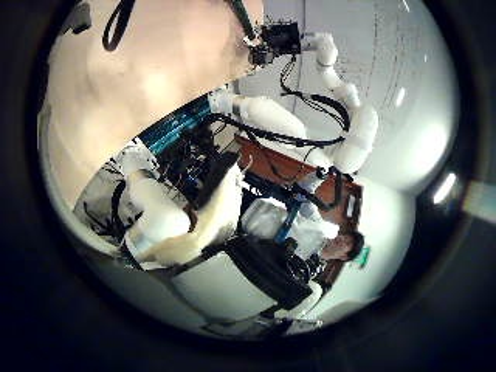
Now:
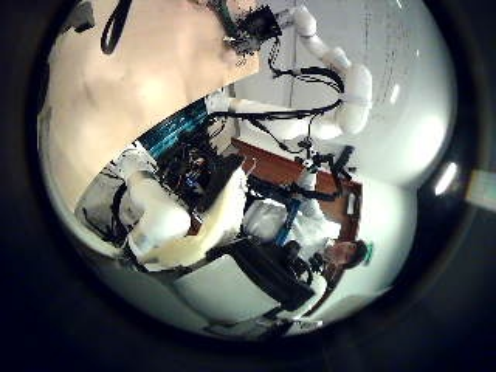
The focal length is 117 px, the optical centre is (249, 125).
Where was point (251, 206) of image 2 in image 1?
[252, 205]
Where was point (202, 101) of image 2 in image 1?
[205, 98]
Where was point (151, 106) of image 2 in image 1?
[152, 105]
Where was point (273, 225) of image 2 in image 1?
[272, 224]
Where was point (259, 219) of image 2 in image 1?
[259, 218]
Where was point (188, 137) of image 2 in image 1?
[189, 134]
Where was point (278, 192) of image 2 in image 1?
[279, 192]
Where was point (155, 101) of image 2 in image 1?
[156, 98]
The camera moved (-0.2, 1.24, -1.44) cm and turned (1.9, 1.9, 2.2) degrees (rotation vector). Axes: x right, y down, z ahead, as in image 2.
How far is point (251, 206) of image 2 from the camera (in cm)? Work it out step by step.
Same point in image 1: (252, 205)
Lens distortion: too large to triangulate
Depth ≈ 64.2 cm
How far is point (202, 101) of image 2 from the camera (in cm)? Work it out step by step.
Same point in image 1: (205, 98)
Lens distortion: small
Corrected for the turn = (205, 98) rotated by (-1.9, -1.9, -2.2) degrees = (200, 104)
Disparity in y = 104 - 101 = 3 px, too small to triangulate
Depth ≈ 50.4 cm
